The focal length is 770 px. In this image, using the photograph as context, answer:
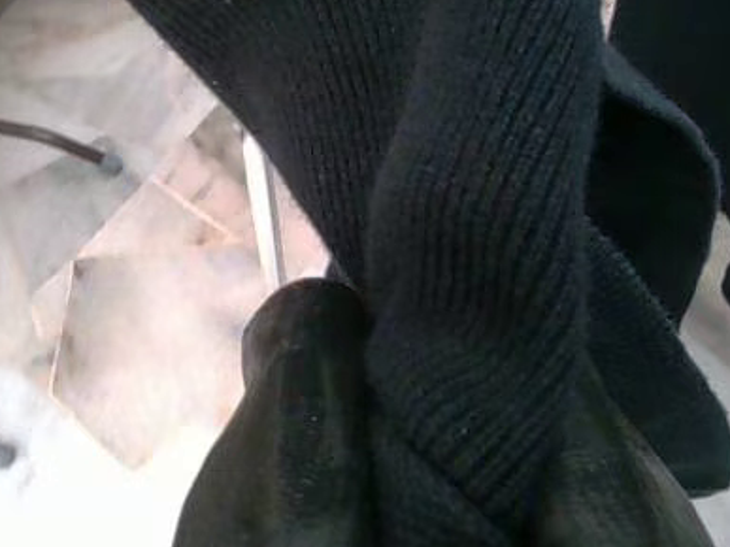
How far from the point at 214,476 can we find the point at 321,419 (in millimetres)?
10

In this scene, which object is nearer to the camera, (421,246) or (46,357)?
(421,246)

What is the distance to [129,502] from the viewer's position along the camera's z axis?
847 mm

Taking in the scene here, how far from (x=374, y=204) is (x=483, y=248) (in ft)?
0.040

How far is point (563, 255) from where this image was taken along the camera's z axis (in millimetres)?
60

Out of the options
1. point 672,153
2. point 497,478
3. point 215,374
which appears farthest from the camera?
point 215,374

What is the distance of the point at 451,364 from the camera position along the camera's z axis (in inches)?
2.42

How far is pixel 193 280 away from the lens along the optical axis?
3.280 feet

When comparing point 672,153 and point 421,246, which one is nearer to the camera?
point 421,246

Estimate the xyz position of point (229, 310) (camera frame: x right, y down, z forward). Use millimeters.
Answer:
(-174, 47, 965)

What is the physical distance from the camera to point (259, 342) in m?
0.076

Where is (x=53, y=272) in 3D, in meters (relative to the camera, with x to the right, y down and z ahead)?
(-0.432, -0.001, 1.038)

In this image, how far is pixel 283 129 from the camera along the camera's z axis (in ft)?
0.269

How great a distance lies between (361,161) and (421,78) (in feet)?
0.048

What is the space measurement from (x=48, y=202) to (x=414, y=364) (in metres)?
1.162

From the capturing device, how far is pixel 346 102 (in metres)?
0.077

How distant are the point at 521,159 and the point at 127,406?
0.917m

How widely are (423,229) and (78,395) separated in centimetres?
95.0

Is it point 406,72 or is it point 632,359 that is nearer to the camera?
point 406,72

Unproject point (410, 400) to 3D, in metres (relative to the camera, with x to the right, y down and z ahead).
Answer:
(0.004, 0.010, 0.061)

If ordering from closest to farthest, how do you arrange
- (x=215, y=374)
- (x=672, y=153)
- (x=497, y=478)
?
(x=497, y=478) → (x=672, y=153) → (x=215, y=374)

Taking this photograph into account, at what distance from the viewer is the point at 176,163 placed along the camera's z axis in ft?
3.689

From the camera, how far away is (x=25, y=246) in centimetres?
107.4
